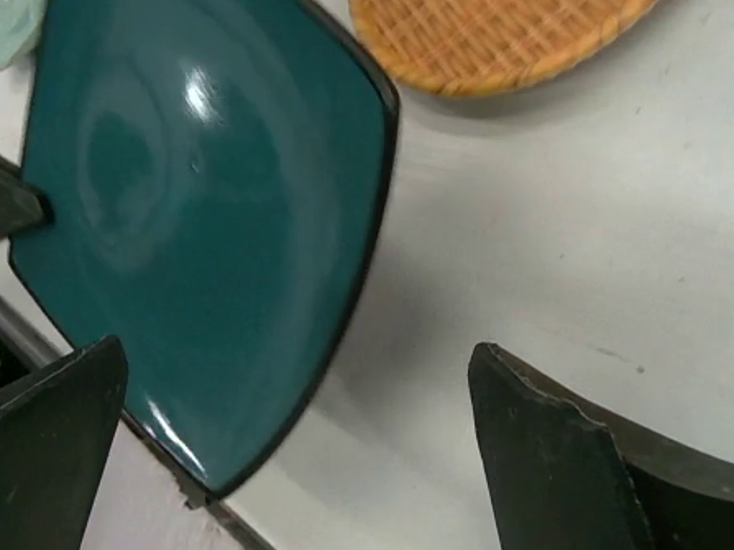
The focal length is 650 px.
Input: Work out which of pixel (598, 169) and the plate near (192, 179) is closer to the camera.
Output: The plate near (192, 179)
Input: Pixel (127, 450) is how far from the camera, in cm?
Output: 42.0 cm
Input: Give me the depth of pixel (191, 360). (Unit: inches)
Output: 9.3 in
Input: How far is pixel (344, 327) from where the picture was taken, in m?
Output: 0.196 m
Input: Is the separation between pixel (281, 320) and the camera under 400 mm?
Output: Yes
